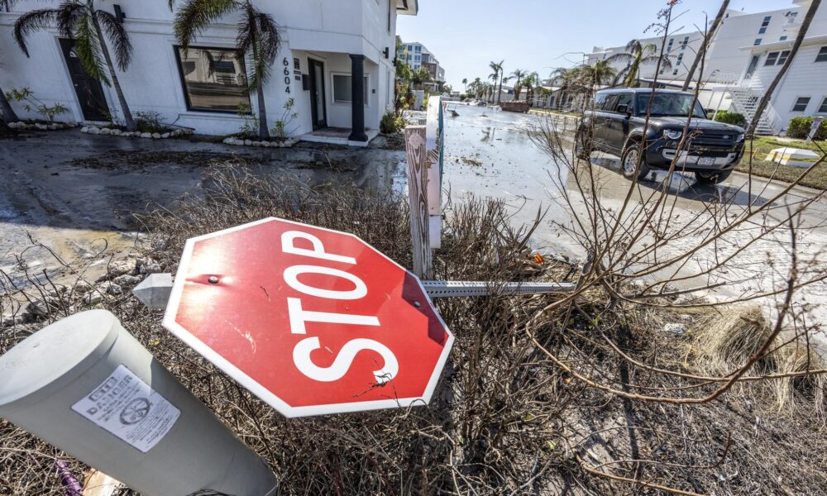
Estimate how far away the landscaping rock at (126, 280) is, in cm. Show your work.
Edge pixels: (112, 279), (141, 279)
Physical span ≈ 27.1 cm
Span in the image = 141 − 112 = 29 px
Focal length ≈ 330 px
Distance = focal length × physical span ÷ span in the image = 330 × 27.1 ÷ 29 = 308.4 cm
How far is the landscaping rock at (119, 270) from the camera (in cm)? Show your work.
Edge pixels: (106, 271), (136, 264)
Physical span ≈ 30.5 cm
Span in the image = √((136 − 106)² + (271 − 264)²) = 31 px
Distance = focal length × physical span ÷ span in the image = 330 × 30.5 ÷ 31 = 324.7 cm
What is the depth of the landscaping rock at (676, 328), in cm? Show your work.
Edge pixels: (662, 327), (688, 330)
Physical span ≈ 22.4 cm
Span in the image = √((688 − 662)² + (330 − 327)²) = 26 px
Distance = focal length × physical span ÷ span in the image = 330 × 22.4 ÷ 26 = 284.3 cm
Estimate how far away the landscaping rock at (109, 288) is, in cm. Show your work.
Edge pixels: (97, 285), (122, 291)
Physical span ≈ 23.6 cm
Span in the image = √((122 − 97)² + (291 − 285)²) = 26 px
Distance = focal length × physical span ÷ span in the image = 330 × 23.6 ÷ 26 = 299.5 cm
